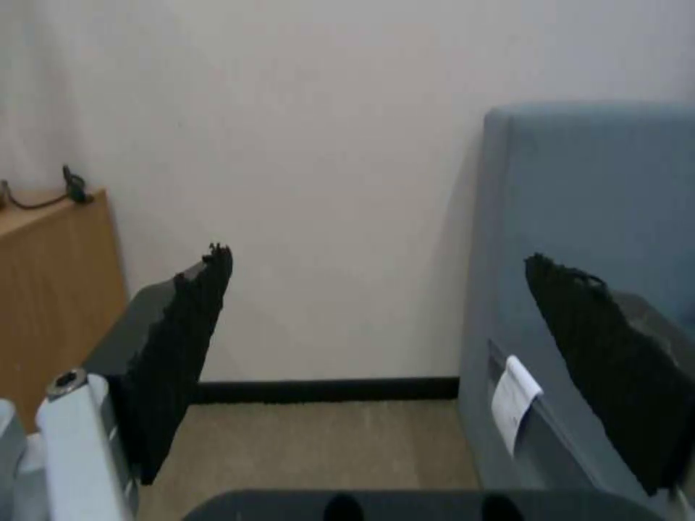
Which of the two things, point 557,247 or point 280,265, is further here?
point 280,265

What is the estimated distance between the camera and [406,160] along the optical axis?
800 mm

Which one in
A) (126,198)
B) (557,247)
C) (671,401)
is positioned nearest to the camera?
(671,401)

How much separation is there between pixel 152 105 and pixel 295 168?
0.318 metres

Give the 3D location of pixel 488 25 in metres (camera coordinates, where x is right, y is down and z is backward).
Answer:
(0.288, -0.360, -0.728)

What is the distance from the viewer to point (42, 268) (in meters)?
0.608

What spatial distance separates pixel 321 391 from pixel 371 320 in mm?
208

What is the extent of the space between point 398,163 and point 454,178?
132 millimetres

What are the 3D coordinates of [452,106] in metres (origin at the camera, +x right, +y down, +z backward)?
(0.225, -0.249, -0.771)

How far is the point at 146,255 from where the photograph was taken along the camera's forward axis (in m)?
0.843

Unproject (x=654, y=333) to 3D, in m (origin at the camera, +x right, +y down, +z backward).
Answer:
(0.069, 0.013, -0.079)

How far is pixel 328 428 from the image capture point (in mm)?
897

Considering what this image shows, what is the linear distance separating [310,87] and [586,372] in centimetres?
73.8

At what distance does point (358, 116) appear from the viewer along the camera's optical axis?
2.534 ft

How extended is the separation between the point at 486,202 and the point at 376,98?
0.286 metres

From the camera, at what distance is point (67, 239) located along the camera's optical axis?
0.664m

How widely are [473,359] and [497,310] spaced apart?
0.163 meters

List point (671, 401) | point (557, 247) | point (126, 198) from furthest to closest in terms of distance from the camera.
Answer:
point (126, 198), point (557, 247), point (671, 401)

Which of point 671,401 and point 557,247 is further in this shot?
point 557,247

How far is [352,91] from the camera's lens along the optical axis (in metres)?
0.758

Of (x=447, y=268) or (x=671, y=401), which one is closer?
(x=671, y=401)

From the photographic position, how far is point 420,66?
0.747m

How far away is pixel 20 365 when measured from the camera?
22.38 inches
